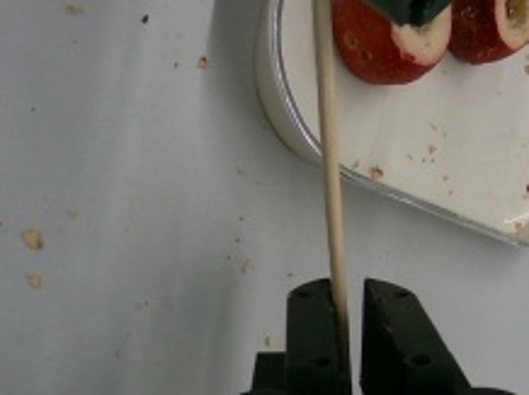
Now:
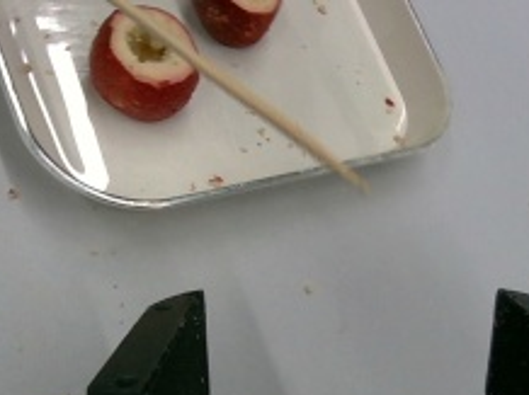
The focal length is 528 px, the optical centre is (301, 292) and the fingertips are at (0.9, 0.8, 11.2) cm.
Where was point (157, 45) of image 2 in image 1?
[426, 17]
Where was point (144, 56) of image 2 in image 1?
[410, 19]
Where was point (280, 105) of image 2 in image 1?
[455, 134]
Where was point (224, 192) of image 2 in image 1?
[384, 191]
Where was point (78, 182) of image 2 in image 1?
[294, 110]
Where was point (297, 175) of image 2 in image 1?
[442, 213]
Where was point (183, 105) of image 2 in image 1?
[398, 84]
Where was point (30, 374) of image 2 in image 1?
[123, 259]
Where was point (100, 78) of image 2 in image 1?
[354, 11]
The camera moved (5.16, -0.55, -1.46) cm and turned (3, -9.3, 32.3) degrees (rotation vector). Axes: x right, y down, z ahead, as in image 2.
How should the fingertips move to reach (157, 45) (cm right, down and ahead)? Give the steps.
Same point in image 1: (426, 17)
Lens distortion: small
With the camera's turn undone = (426, 17) rotated by (-3, 9.3, -32.3) degrees = (348, -4)
Parallax in x = 348 − 157 = 191 px
Pixels from centre = 348 − 301 = 47 px
Depth = (focal length × move right − pixels from centre × move ahead) / parallax = (528 × 5.16 − 47 × (-1.46)) / 191 = (2724.48 − (-68.62)) / 191 = 2793.1 / 191 = 14.6 cm
Right of the camera = (x − centre x) × depth / focal length = (157 − 301) × 14.6 / 528 = -4.0 cm
Down from the camera = (y − centre y) × depth / focal length = (45 − 292) × 14.6 / 528 = -6.8 cm
From the fingertips = (right, down, depth) − fingertips = (-4.0, -6.8, 14.6) − (0.9, 0.8, 11.2) = (-4.9, -7.6, 3.4) cm
Would the fingertips close on that exact spot? no
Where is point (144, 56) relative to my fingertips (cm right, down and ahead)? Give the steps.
Same point in image 1: (410, 19)
Lens distortion: small
With the camera's turn undone = (410, 19) rotated by (-3, 9.3, -32.3) degrees = (336, 7)
Parallax in x = 336 − 144 = 192 px
Pixels from centre = 336 − 301 = 35 px
Depth = (focal length × move right − pixels from centre × move ahead) / parallax = (528 × 5.16 − 35 × (-1.46)) / 192 = (2724.48 − (-51.1)) / 192 = 2775.58 / 192 = 14.5 cm
Right of the camera = (x − centre x) × depth / focal length = (144 − 301) × 14.5 / 528 = -4.3 cm
Down from the camera = (y − centre y) × depth / focal length = (56 − 292) × 14.5 / 528 = -6.5 cm
From the fingertips = (right, down, depth) − fingertips = (-4.3, -6.5, 14.5) − (0.9, 0.8, 11.2) = (-5.2, -7.3, 3.3) cm
Would the fingertips close on that exact spot? no
